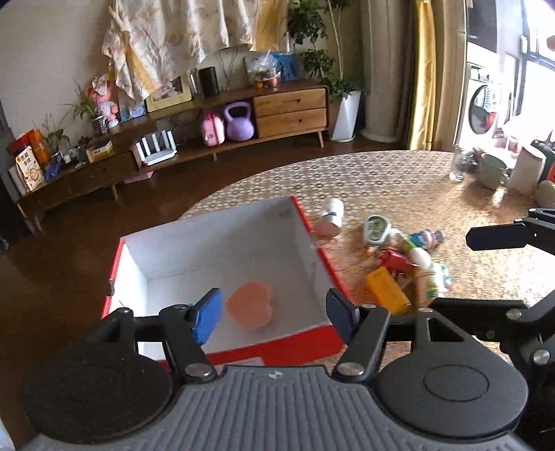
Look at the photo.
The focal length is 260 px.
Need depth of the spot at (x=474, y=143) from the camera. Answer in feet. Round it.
Approx. 5 feet
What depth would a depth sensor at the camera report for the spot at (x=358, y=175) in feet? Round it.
Approx. 2 feet
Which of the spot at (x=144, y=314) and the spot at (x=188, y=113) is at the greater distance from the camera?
The spot at (x=188, y=113)
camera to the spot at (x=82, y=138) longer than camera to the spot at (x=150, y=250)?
Yes
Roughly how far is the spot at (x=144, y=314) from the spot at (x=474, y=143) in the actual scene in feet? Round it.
Approx. 8 feet
